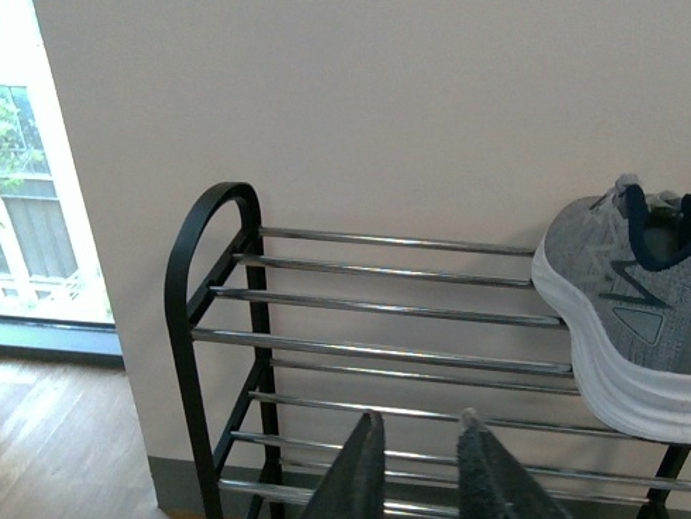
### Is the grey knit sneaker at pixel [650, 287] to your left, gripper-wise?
No

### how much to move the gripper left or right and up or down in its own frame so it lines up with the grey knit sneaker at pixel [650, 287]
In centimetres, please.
Right: 13.8 centimetres, down: 6.6 centimetres

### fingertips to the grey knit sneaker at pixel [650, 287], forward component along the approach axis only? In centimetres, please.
Approx. 17.8 centimetres

